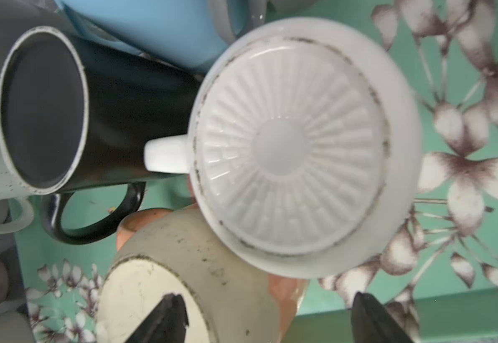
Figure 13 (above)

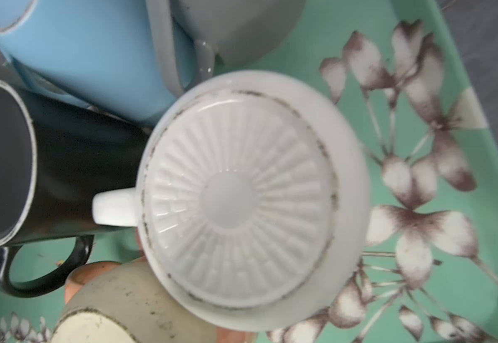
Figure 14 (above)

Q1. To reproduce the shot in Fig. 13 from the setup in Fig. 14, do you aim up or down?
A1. Down

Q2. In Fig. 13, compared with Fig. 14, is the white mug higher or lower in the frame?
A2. Higher

